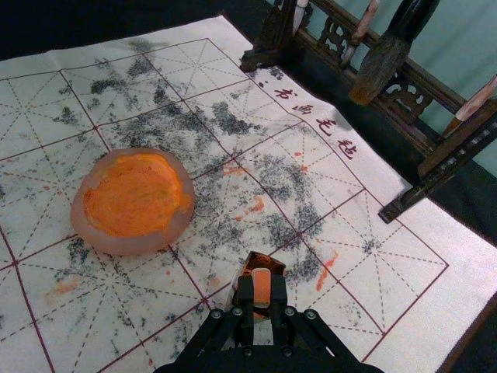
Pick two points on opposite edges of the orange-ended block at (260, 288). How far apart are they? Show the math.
Actual size ≈ 1.9 cm
Endpoints: (260, 268), (260, 307)
Size in pixels = 307 − 268 = 39 px
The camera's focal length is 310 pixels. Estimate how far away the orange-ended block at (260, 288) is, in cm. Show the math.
Depth = focal length × actual size / size in pixels = 310 × 1.9 / 39 = 15.1 cm
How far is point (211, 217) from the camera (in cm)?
26.4
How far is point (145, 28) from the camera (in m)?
0.413
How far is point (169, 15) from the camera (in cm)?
44.1
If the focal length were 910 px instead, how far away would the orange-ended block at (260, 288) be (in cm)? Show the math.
Depth = focal length × actual size / size in pixels = 910 × 1.9 / 39 = 44.3 cm
